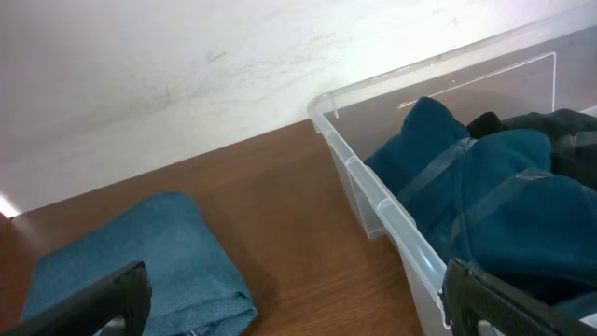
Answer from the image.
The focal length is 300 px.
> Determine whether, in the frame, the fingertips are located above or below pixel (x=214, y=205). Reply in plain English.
In the frame, the fingertips are below pixel (x=214, y=205).
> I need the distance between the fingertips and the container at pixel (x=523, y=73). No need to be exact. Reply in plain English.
Roughly 38cm.
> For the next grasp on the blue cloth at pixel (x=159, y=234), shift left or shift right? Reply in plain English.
Left!
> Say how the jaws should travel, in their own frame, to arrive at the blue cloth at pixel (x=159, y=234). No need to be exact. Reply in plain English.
Move the gripper 15cm left, 14cm down and 19cm forward.
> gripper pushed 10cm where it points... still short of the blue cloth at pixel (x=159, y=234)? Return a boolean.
true
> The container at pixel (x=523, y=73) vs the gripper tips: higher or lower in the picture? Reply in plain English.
The container at pixel (x=523, y=73) is higher in the picture.
